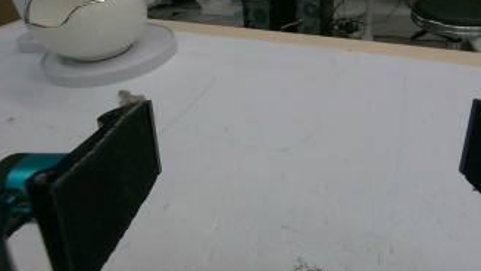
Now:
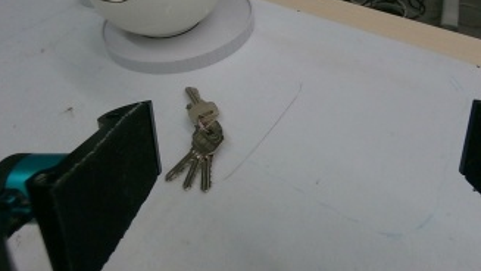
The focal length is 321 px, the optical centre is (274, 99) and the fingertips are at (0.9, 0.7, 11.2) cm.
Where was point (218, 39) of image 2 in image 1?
[146, 55]
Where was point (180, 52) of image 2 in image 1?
[113, 67]
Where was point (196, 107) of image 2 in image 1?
[127, 99]
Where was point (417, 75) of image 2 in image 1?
[303, 60]
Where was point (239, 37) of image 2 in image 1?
[163, 53]
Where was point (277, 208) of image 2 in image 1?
[194, 150]
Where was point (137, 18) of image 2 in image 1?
[73, 41]
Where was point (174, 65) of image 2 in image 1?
[107, 77]
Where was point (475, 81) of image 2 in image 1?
[346, 59]
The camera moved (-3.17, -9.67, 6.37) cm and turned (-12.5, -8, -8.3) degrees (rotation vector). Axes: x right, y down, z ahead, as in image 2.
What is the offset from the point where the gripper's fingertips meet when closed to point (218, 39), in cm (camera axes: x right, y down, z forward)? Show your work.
Same point in image 1: (146, 55)
Lens distortion: small
With the camera's turn undone = (146, 55) rotated by (12.5, 8, 8.3) degrees = (202, -32)
Parallax in y = -32 - 39 = -71 px
Pixels from centre = -32 - 99 = -131 px
Depth = (focal length * move down - pixels from centre * move ahead) / parallax = (321 * (-9.67) - (-131) * 6.37) / (-71) = (-3104.07 - (-834.47)) / (-71) = -2269.6 / (-71) = 32.0 cm
Right of the camera = (x - centre x) * depth / focal length = (218 - 274) * 32.0 / 321 = -5.6 cm
Down from the camera = (y - centre y) * depth / focal length = (39 - 99) * 32.0 / 321 = -6.0 cm
From the fingertips = (right, down, depth) - fingertips = (-5.6, -6.0, 32.0) - (0.9, 0.7, 11.2) = (-6.5, -6.7, 20.8) cm
Would closing now pinch that exact spot? no
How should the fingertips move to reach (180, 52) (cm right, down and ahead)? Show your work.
Same point in image 1: (113, 67)
Lens distortion: small
With the camera's turn undone = (113, 67) rotated by (12.5, 8, 8.3) degrees = (170, -22)
Parallax in y = -22 - 52 = -74 px
Pixels from centre = -22 - 99 = -121 px
Depth = (focal length * move down - pixels from centre * move ahead) / parallax = (321 * (-9.67) - (-121) * 6.37) / (-74) = (-3104.07 - (-770.77)) / (-74) = -2333.3 / (-74) = 31.5 cm
Right of the camera = (x - centre x) * depth / focal length = (180 - 274) * 31.5 / 321 = -9.2 cm
Down from the camera = (y - centre y) * depth / focal length = (52 - 99) * 31.5 / 321 = -4.6 cm
From the fingertips = (right, down, depth) - fingertips = (-9.2, -4.6, 31.5) - (0.9, 0.7, 11.2) = (-10.1, -5.3, 20.3) cm
Would closing now pinch that exact spot? no
